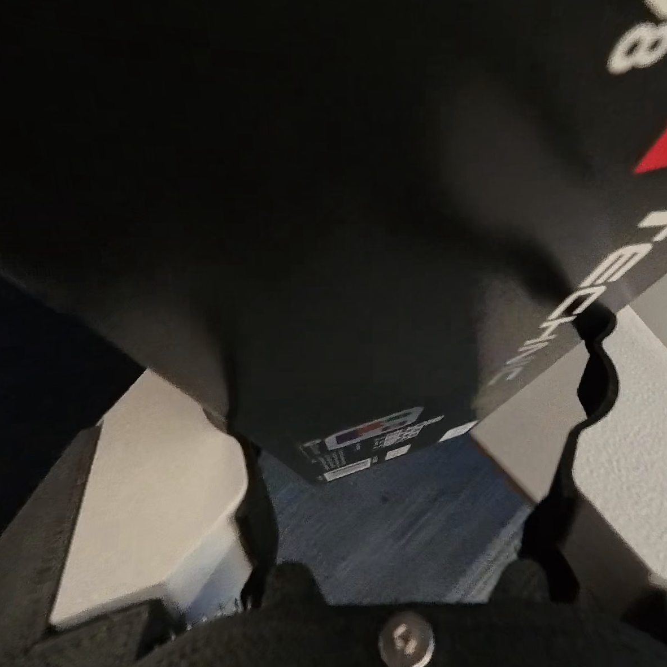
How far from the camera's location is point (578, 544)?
0.211 ft

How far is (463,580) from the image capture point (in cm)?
91.7

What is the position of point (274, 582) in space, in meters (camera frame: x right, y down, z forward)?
(-0.007, 0.032, 0.062)

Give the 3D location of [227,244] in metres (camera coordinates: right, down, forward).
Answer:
(-0.011, -0.010, 0.053)

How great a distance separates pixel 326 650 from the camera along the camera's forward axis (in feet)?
0.168

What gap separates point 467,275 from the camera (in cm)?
6.8

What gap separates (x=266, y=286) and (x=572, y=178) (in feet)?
0.137

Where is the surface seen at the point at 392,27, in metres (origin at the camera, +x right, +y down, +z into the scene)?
(0.005, -0.025, 0.036)

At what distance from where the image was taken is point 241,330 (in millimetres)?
65

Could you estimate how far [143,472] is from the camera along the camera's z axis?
0.082 metres

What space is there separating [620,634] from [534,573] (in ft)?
0.038

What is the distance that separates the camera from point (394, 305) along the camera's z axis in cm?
7.0

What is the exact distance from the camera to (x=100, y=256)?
0.165 ft

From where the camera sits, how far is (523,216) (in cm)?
5.9
